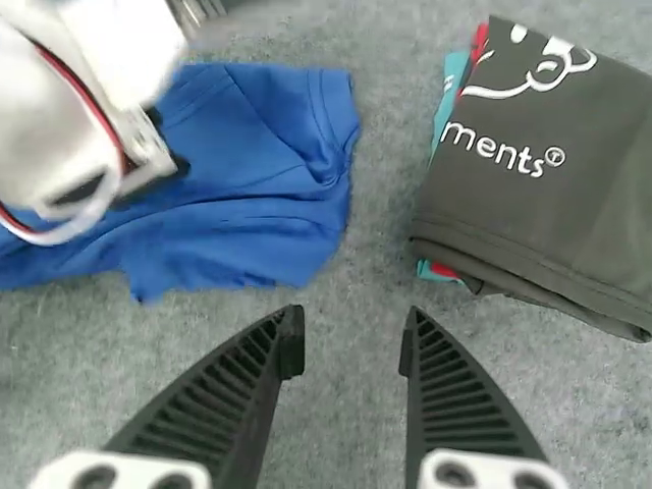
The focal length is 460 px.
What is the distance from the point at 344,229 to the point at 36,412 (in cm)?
21.2

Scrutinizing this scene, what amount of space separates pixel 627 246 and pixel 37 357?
0.347m

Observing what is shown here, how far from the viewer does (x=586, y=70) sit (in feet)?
0.963

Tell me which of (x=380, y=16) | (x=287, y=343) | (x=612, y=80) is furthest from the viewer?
(x=380, y=16)

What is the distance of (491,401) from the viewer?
9.3cm

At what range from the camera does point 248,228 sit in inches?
11.20

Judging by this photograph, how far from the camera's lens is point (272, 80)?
0.972ft

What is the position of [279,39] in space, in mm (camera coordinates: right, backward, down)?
(-40, -330, -147)

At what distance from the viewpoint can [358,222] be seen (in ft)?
1.028

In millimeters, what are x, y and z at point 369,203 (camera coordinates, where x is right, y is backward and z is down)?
(23, -317, -29)

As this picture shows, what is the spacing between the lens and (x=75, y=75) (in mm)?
138

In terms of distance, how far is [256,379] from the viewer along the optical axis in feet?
0.338

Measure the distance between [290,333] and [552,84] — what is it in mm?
260

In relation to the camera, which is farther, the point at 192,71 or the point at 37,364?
the point at 192,71

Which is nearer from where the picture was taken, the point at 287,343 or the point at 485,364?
the point at 287,343

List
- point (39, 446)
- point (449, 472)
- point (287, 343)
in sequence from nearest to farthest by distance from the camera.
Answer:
point (449, 472) < point (287, 343) < point (39, 446)

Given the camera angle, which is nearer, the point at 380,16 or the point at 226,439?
the point at 226,439

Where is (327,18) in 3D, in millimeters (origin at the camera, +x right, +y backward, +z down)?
(-6, -339, -167)

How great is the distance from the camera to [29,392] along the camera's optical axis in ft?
0.861

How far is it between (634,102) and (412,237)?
0.167 m

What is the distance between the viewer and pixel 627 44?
38.3 cm

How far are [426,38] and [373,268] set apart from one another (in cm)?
18.3

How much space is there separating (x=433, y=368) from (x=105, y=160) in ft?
0.407
